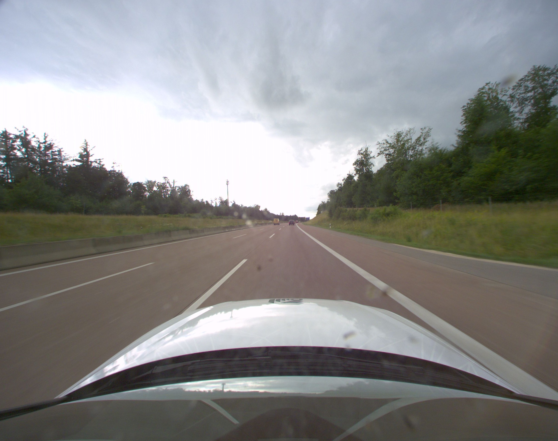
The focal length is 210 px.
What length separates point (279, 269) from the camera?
655 centimetres

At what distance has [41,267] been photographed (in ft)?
24.7

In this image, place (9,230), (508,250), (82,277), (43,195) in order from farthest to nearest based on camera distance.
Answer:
(43,195), (9,230), (508,250), (82,277)

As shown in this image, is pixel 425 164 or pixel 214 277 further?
pixel 425 164

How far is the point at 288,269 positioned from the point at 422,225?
15730 millimetres

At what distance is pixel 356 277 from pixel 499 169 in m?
23.5

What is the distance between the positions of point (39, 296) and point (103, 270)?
270cm

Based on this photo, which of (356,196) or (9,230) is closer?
(9,230)

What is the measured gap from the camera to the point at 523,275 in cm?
540

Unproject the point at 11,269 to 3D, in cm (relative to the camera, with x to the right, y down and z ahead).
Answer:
(-964, 175, 741)

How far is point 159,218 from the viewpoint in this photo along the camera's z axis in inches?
2383

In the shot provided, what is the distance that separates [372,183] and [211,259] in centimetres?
7264

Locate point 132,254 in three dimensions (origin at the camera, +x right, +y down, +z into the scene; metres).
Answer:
(-7.44, 1.73, 10.32)

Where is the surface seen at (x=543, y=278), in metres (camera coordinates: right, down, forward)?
(6.36, 1.43, 5.09)

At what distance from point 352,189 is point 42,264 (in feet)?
255

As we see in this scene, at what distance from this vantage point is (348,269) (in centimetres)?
650

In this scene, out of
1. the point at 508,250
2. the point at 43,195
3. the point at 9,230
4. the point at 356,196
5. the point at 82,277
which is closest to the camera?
the point at 82,277

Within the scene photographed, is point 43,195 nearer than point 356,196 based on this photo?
Yes

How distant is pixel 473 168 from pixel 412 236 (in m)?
14.8

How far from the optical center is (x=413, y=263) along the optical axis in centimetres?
710

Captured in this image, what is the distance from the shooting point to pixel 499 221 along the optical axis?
12513 mm

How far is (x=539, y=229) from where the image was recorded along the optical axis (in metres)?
9.70

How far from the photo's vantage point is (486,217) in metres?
13.7
